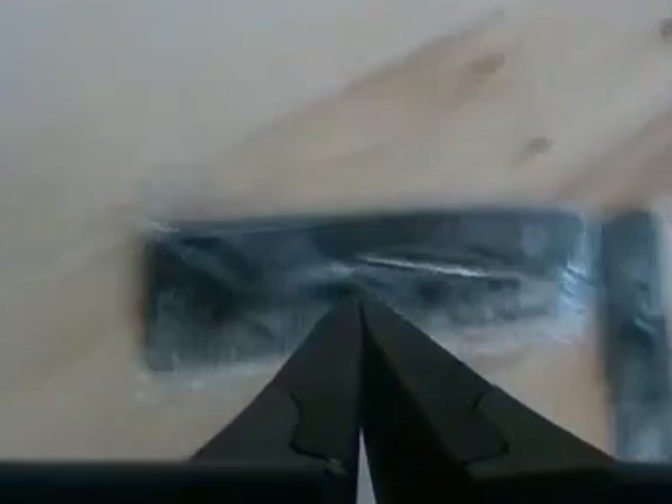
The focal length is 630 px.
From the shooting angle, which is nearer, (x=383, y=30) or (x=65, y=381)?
(x=65, y=381)

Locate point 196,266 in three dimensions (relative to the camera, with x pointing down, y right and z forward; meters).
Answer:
(0.003, -0.028, 0.127)

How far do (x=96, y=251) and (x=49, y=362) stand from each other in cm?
2.2

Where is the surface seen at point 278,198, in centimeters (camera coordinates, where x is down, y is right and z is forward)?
(-1.2, -1.3, 13.6)

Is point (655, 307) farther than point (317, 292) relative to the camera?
Yes

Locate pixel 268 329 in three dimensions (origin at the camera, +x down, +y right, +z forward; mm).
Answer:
(16, -15, 137)

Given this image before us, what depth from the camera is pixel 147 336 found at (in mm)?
123

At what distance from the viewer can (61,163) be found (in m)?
0.11

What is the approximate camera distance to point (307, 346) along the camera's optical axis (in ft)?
0.28

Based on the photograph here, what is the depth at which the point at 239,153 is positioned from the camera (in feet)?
0.43

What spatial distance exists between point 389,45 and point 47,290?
9.4 cm

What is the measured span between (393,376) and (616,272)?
14.4 cm

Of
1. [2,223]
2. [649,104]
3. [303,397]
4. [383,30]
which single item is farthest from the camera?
[649,104]

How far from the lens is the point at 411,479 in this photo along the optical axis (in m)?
0.07

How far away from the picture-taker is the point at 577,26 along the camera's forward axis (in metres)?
0.18

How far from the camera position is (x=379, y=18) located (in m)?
0.15

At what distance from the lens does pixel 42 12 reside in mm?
109

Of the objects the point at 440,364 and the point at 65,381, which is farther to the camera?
the point at 65,381

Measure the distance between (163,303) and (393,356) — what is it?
0.192 ft

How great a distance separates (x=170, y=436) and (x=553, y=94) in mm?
137

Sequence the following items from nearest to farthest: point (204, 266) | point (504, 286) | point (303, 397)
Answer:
point (303, 397), point (204, 266), point (504, 286)

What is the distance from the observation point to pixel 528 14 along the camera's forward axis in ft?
0.57

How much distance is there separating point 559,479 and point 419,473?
31 mm
